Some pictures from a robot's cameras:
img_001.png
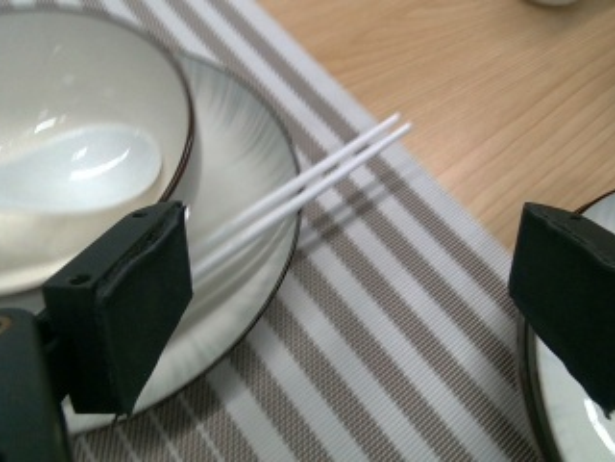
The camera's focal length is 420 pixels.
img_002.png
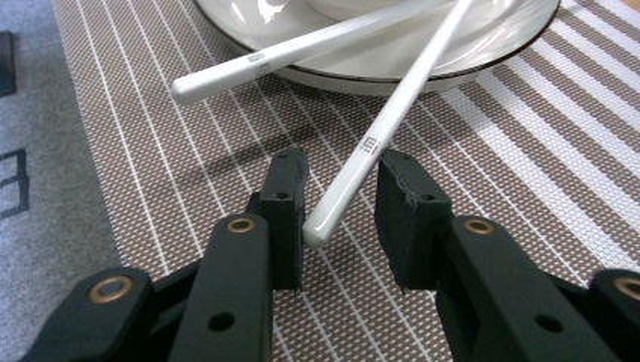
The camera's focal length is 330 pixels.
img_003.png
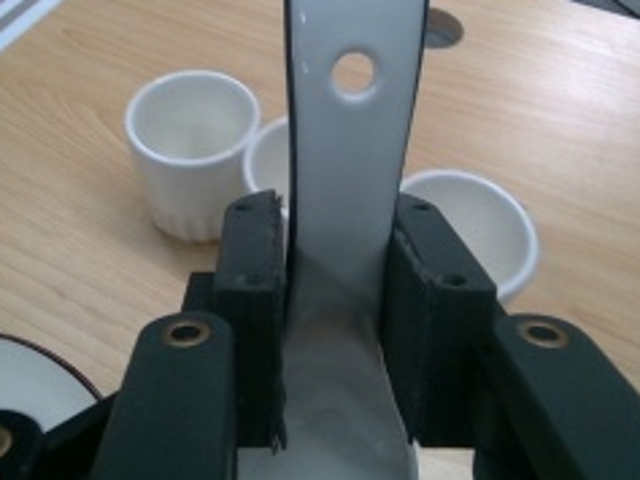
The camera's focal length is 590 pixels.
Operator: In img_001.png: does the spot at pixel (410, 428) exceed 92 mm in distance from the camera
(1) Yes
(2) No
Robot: 1
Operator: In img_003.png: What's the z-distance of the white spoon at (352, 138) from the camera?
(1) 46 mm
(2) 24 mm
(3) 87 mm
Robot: 3
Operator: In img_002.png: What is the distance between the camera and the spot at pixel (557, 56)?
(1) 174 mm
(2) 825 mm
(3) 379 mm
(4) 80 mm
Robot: 1
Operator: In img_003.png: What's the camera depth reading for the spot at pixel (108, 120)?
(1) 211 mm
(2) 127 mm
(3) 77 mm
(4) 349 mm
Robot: 4
